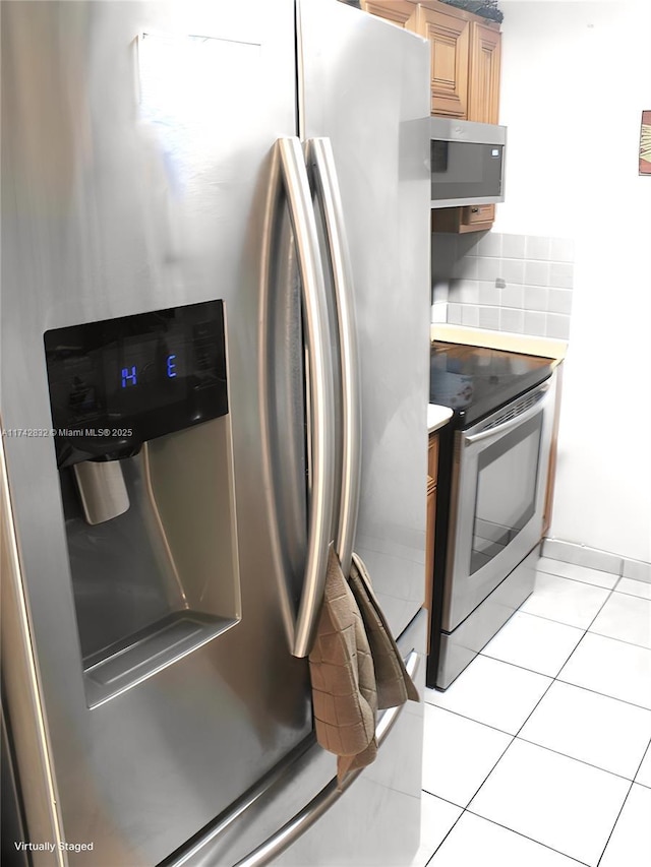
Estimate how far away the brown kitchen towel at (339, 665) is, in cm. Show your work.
Endpoints: (331, 549), (351, 771)
Actual span ≈ 31.2 cm
Apparent span = sqrt((351 - 331)^2 + (771 - 549)^2) = 223 px
Focal length ≈ 790 px
Distance from the camera = focal length * actual span / apparent span = 790 * 31.2 / 223 = 110.5 cm
